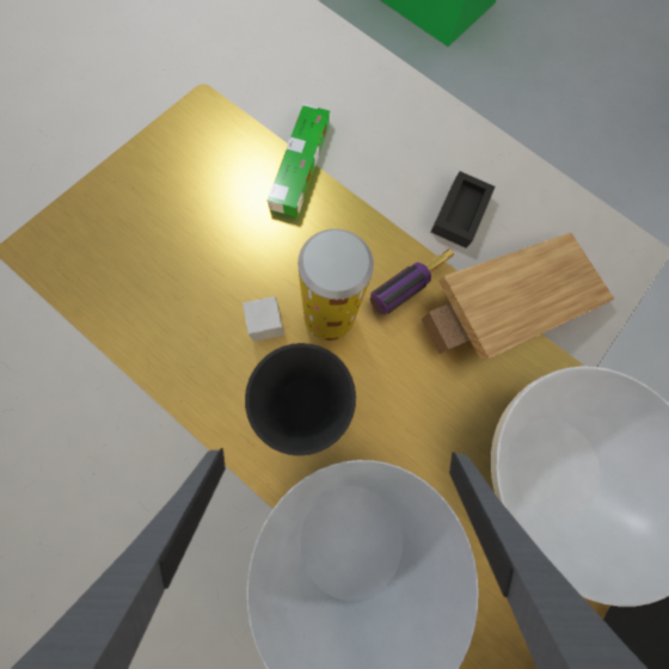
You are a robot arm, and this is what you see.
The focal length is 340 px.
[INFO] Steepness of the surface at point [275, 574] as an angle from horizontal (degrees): 69°
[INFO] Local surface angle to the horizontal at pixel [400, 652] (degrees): 69°
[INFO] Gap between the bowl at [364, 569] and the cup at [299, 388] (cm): 1.4 centimeters
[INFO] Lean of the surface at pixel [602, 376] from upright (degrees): 17°
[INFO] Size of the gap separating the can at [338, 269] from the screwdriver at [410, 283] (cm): 1.9 centimeters
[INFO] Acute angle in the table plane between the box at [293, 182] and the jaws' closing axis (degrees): 75°
